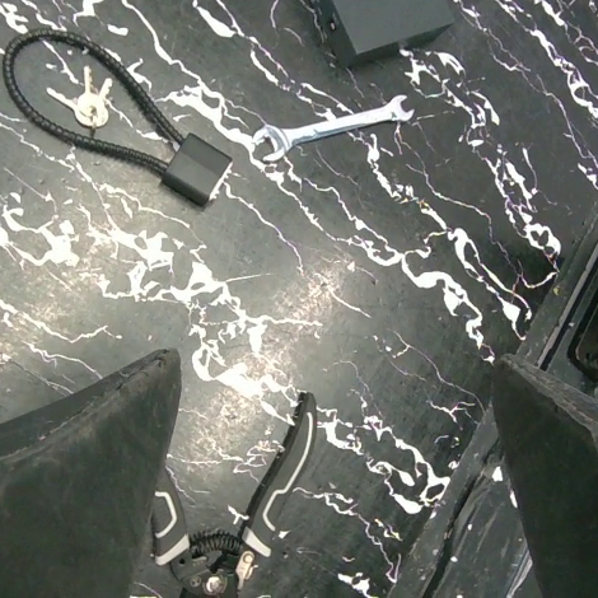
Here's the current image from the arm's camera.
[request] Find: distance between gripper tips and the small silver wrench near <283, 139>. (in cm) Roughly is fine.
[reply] 27 centimeters
